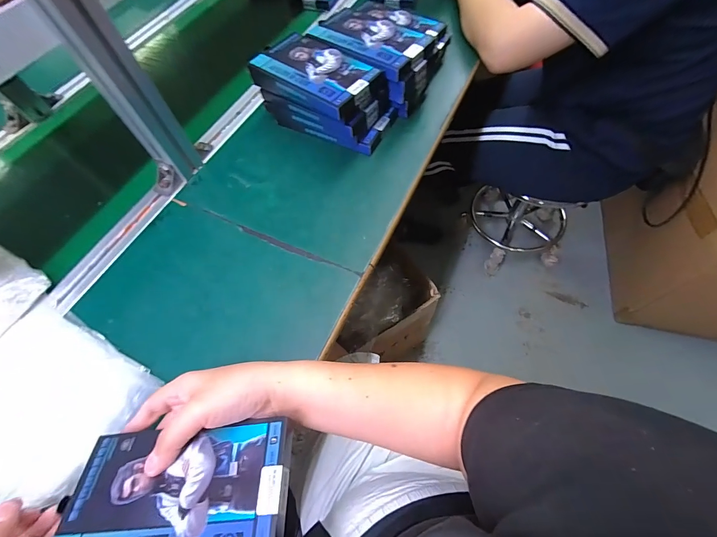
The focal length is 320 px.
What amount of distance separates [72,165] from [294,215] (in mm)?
516

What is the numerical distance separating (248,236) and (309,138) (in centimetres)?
18.5

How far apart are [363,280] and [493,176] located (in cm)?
65.9

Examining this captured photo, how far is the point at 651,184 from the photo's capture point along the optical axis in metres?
0.751

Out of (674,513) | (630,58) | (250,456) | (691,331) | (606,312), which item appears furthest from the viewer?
(606,312)

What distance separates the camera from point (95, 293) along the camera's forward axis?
391 millimetres

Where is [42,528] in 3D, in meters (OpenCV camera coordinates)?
(-0.252, 0.208, 0.258)

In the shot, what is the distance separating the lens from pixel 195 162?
0.460 meters

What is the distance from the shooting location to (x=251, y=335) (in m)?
0.356

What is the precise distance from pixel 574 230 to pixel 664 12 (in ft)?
2.728

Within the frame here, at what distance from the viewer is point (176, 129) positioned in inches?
16.49

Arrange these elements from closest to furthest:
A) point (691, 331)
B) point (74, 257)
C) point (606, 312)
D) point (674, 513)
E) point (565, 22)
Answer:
point (674, 513), point (74, 257), point (565, 22), point (691, 331), point (606, 312)

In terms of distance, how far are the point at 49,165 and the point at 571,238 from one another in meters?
1.470

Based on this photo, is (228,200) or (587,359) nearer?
(228,200)

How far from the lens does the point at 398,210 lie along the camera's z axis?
416 millimetres

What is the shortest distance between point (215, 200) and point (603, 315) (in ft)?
3.996

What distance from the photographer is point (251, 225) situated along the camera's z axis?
0.423 meters

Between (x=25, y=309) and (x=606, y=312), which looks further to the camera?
(x=606, y=312)

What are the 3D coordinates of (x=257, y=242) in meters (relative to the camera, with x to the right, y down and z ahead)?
(-0.128, -0.034, 0.410)

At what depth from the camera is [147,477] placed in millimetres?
245

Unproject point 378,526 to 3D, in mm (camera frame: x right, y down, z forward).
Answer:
(18, 239, 300)

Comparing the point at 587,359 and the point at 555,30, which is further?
the point at 587,359

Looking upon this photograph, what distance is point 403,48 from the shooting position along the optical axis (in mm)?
439
